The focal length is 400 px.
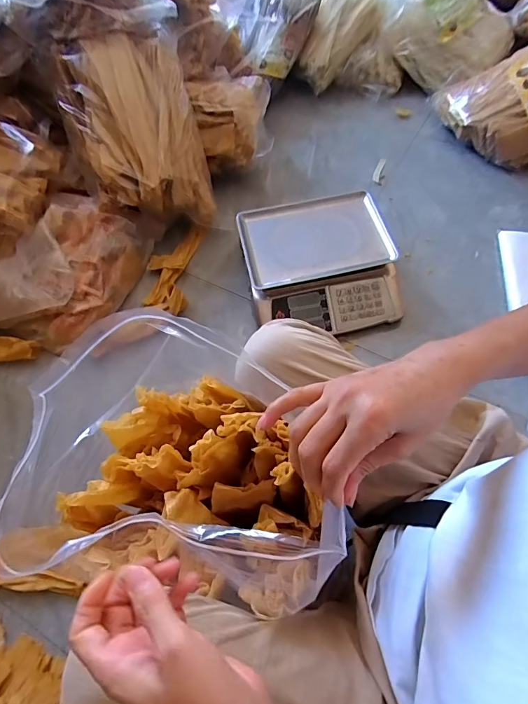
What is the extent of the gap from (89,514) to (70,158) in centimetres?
92.7

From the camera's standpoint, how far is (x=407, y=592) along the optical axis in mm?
342

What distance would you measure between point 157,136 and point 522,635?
3.388 feet

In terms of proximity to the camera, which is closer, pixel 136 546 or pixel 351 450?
pixel 351 450

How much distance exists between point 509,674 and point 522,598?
1.46 inches

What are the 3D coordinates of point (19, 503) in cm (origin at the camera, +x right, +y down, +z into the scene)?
(-45.3, 28.6, 72.6)

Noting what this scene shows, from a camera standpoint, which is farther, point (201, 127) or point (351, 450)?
point (201, 127)

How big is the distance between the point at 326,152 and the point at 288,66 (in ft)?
1.16

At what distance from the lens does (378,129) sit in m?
1.23

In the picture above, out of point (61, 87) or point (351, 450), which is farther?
point (61, 87)

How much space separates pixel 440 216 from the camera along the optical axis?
3.537 ft

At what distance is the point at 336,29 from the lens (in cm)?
130.6

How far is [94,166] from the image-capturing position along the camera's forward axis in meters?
0.94

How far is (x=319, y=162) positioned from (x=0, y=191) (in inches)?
31.56

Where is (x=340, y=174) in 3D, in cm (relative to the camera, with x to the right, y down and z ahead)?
(22.5, -50.6, 119.8)

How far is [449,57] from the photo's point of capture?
1245mm

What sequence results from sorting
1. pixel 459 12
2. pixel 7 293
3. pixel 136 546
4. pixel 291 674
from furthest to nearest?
pixel 459 12
pixel 7 293
pixel 136 546
pixel 291 674

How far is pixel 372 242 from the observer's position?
923 mm

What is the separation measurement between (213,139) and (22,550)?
1.03m

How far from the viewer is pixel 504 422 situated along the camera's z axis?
44.9cm

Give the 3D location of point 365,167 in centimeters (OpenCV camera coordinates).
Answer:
(29.6, -52.0, 119.0)

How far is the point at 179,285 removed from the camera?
992 millimetres

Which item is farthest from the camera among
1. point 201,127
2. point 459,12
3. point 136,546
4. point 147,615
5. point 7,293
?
point 459,12
